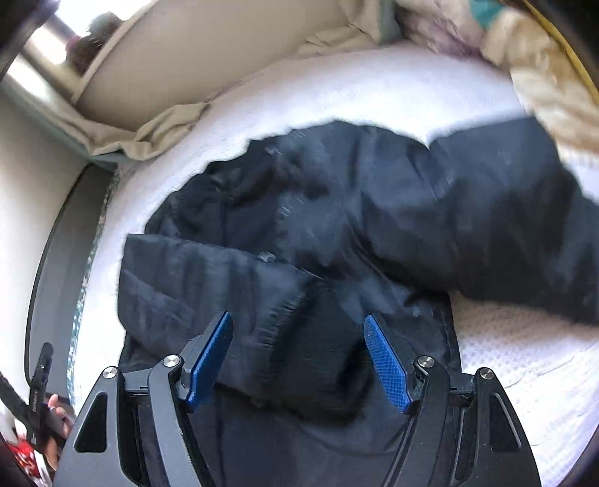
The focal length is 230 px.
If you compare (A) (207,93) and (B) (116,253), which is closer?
(B) (116,253)

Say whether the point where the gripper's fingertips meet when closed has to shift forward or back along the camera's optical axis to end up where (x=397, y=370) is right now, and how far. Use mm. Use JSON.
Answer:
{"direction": "back", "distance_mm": 61}

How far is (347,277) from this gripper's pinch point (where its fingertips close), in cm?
7.1

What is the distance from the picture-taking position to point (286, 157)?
0.276 meters

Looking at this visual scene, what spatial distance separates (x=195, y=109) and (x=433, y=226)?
31.51 inches

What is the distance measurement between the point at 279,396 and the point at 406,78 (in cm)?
48.0

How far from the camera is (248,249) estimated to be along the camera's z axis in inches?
10.76

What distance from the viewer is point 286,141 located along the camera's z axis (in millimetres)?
283

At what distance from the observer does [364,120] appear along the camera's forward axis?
27.7 cm

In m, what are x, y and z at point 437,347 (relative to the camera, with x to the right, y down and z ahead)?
(0.096, 0.061, 0.127)

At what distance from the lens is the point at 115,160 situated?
0.662 metres

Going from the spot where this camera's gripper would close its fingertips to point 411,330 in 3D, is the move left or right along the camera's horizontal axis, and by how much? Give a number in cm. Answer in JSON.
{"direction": "right", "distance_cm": 7.8}

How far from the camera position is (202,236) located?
31.8 cm

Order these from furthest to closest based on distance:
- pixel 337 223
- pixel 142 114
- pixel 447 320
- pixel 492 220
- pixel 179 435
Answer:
pixel 142 114, pixel 337 223, pixel 447 320, pixel 492 220, pixel 179 435

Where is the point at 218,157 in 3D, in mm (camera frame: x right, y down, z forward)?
(-162, -204, 431)

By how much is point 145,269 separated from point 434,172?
0.367 m

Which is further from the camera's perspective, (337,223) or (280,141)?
(280,141)

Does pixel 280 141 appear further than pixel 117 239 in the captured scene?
No

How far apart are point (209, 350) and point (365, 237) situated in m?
0.137

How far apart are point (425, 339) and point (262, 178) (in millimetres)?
265

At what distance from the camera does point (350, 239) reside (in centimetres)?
18.8

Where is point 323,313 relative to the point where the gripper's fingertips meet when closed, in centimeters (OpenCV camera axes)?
(1.8, 0.3, 2.6)

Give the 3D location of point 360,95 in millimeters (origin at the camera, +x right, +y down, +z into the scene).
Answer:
(108, -271, 310)

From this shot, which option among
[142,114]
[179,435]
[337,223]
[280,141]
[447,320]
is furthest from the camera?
[142,114]

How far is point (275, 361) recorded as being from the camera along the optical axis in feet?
0.457

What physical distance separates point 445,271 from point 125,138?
3.438 feet

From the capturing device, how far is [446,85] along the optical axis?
237mm
